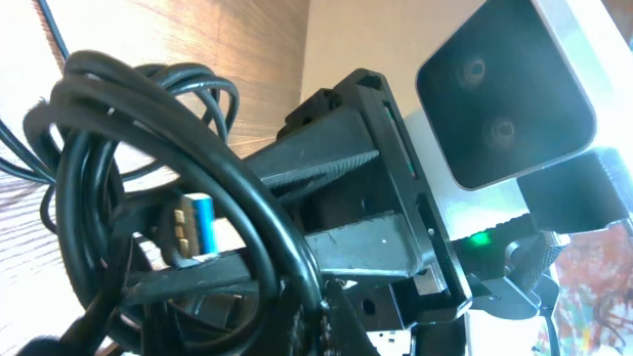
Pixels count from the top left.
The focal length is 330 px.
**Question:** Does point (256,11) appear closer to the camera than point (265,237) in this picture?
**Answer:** nope

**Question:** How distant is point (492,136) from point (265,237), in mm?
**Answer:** 65

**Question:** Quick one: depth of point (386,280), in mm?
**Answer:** 104

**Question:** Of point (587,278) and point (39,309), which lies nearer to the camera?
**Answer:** point (39,309)

